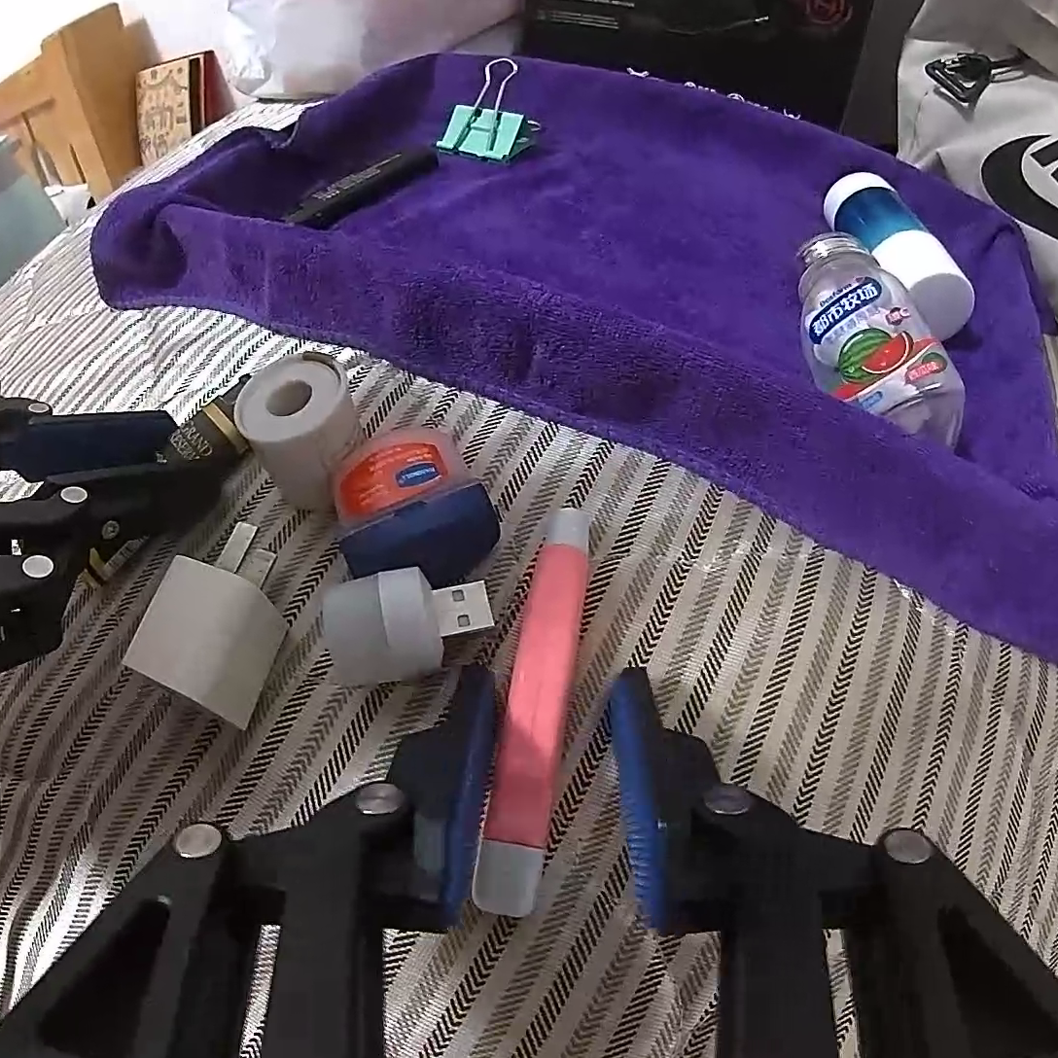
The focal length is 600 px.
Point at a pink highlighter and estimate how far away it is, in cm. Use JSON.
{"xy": [511, 857], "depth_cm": 9.5}
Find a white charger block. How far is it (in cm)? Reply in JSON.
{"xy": [209, 637], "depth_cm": 10.5}
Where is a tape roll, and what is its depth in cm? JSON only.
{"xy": [296, 413], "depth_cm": 13.0}
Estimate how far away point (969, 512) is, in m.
0.115
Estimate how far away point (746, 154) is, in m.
0.238
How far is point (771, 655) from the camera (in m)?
0.130
